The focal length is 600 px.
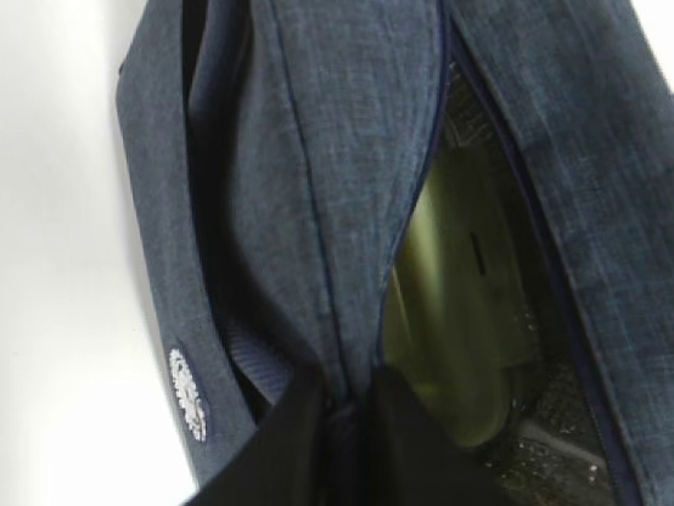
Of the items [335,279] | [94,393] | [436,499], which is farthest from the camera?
[94,393]

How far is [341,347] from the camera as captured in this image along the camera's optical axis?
0.11 metres

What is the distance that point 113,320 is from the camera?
0.29 metres

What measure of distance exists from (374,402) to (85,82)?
26.4 cm

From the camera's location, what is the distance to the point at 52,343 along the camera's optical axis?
284 millimetres

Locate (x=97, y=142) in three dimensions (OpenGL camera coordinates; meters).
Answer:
(-0.120, 0.055, -0.300)

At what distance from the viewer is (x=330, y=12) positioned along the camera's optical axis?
0.12m

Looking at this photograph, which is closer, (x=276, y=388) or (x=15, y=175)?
(x=276, y=388)

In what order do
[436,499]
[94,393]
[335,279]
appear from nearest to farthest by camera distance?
1. [436,499]
2. [335,279]
3. [94,393]

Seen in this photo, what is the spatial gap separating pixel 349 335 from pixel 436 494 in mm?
36

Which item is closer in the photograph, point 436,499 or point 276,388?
point 436,499

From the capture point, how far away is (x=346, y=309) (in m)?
0.11

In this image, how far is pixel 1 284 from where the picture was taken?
0.28 meters

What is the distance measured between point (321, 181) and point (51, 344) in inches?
8.88

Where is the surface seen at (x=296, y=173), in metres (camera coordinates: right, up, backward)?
(-0.007, 0.015, -0.109)

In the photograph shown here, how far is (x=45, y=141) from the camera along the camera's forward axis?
0.29m

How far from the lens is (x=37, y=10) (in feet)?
0.99

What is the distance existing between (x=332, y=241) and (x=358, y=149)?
0.02 metres

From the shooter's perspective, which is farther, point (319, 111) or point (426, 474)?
point (319, 111)

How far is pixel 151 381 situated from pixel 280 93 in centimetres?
21.7

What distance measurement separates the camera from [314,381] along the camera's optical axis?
0.353 feet

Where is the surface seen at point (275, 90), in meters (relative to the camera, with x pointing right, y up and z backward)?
(-0.012, 0.031, -0.112)
